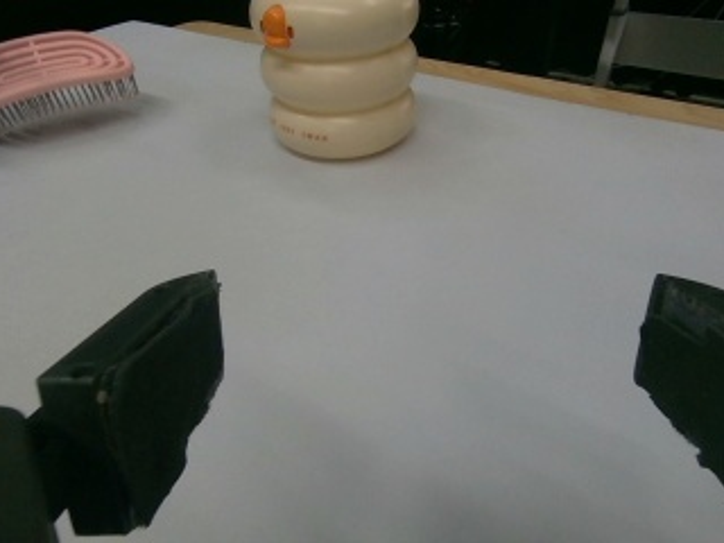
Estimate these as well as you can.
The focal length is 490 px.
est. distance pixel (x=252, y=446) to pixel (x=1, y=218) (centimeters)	23.0
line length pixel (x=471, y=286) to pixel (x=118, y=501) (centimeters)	18.5
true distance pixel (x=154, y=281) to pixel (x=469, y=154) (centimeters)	20.8
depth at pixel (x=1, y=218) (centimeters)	29.4
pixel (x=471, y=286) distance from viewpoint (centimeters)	22.9
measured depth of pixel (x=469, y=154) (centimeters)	32.5
